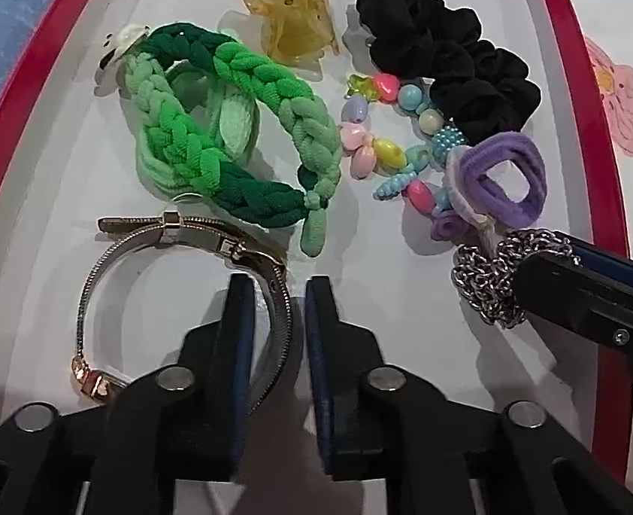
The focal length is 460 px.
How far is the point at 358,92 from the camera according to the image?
161 mm

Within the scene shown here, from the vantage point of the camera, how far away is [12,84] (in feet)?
0.323

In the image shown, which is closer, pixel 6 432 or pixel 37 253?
pixel 6 432

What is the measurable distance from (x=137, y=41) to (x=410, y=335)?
0.126 m

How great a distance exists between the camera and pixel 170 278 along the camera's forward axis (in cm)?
12.6

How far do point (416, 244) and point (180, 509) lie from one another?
11.1cm

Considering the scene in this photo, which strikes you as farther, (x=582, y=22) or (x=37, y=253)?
(x=582, y=22)

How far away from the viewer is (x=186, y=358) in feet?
0.298

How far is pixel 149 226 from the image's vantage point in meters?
0.121

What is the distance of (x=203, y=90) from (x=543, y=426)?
120 mm

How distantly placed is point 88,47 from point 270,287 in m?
0.100

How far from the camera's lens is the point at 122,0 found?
0.140 m

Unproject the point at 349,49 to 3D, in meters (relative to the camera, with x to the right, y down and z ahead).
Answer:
(0.014, -0.079, 0.166)

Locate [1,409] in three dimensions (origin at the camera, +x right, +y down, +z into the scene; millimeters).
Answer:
(-83, 46, 101)

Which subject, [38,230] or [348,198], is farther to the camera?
[348,198]

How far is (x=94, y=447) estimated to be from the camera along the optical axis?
70 millimetres

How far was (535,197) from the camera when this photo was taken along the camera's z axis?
15.6cm

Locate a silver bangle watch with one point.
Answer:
[180,281]
